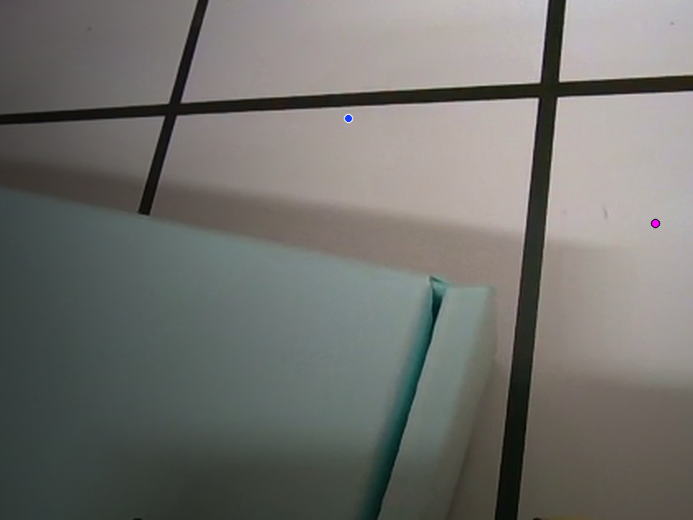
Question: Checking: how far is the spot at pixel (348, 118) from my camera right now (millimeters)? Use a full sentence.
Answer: The picture puts the spot at pixel (348, 118) at a depth of 164 mm.

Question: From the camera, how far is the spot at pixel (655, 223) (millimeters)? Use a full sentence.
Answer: The estimated depth of the spot at pixel (655, 223) from the camera is 132 mm.

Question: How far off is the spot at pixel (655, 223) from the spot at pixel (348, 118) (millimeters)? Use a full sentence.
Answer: Between the spot at pixel (348, 118) and the spot at pixel (655, 223), the distance is 74 mm.

